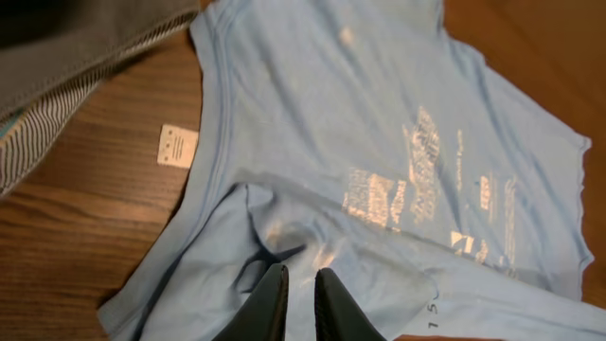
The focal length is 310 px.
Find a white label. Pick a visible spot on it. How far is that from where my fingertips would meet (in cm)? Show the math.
Where the fingertips would meet: pixel (300, 280), depth ~ 9.5 cm
White label: pixel (177, 137), depth ~ 20.7 cm
Forward = object depth - fingertip depth = 20.7 - 9.5 = 11.2 cm
Right of the fingertips ~ -8.4 cm
Down from the fingertips ~ -5.6 cm
Straight-line distance = sqrt(forward**2 + right**2 + down**2) = sqrt(11.2**2 + (-8.4)**2 + (-5.6)**2) = 15.1 cm
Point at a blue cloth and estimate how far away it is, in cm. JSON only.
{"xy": [385, 170], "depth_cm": 30.5}
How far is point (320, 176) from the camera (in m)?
0.264
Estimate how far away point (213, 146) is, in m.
0.219
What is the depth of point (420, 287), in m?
0.315
